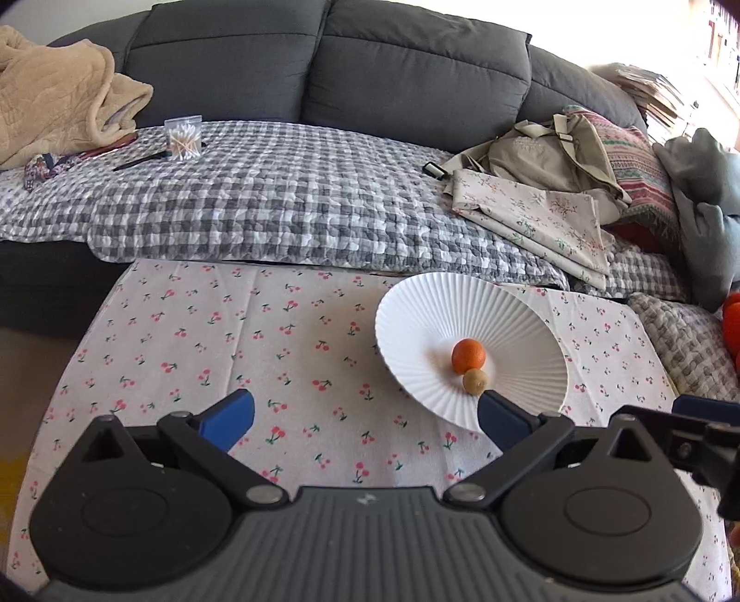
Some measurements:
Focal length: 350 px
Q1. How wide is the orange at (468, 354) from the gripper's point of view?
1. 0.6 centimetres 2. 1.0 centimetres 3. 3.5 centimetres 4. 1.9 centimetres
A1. 3

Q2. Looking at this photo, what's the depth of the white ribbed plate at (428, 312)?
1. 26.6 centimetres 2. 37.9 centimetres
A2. 2

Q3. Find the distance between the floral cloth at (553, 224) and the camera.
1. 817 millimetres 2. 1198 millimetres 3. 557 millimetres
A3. 3

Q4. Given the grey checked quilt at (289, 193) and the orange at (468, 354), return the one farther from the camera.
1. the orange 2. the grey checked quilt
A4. 2

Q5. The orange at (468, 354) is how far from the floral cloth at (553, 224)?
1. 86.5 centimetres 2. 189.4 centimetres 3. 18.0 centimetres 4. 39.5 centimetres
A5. 4

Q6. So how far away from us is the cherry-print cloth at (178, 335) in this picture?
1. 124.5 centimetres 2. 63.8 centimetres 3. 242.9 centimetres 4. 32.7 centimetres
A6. 4

